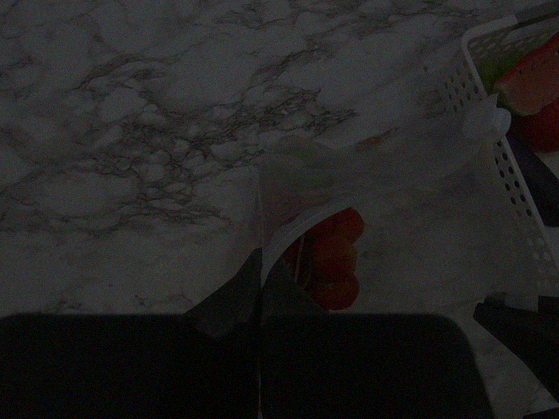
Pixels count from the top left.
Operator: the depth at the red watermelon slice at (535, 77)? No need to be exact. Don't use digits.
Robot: Thirty-two centimetres
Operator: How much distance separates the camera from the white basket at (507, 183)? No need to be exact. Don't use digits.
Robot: Thirty-five centimetres
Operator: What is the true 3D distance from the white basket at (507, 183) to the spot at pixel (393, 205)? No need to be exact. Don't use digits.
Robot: Twelve centimetres
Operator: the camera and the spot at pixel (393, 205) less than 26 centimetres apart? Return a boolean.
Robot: False
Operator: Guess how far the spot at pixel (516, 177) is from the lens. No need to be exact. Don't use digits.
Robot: Thirty-two centimetres
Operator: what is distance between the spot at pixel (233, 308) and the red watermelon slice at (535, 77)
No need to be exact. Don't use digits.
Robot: Thirty-eight centimetres
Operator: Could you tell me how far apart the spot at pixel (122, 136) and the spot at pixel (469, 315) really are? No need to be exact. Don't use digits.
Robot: Forty-six centimetres
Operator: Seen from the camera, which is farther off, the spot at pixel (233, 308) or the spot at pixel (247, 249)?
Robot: The spot at pixel (247, 249)
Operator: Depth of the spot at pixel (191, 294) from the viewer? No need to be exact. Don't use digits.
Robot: Thirty-nine centimetres
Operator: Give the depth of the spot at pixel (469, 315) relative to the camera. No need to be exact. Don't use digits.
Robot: Thirty-nine centimetres
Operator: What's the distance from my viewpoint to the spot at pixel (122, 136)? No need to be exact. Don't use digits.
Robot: Forty-one centimetres
